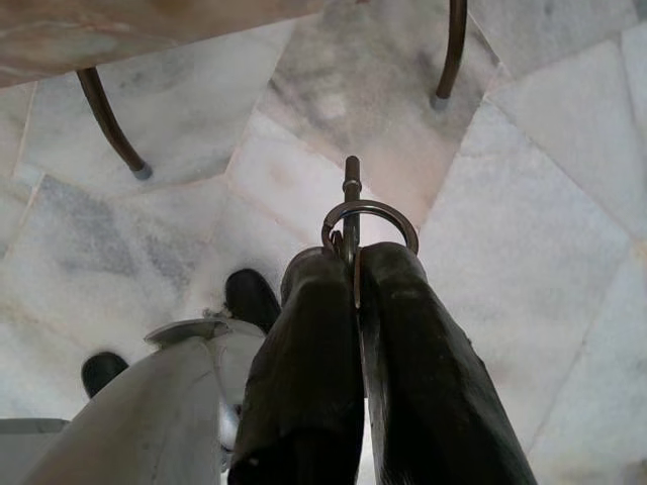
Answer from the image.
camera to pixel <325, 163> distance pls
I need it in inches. 25.3 in
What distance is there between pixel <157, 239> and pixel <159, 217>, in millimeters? 35 mm
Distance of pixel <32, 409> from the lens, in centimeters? 62.7 cm
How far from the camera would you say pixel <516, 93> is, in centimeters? 66.0 cm
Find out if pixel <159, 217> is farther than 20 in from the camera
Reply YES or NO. YES
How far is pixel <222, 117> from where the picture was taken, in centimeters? 63.5 cm
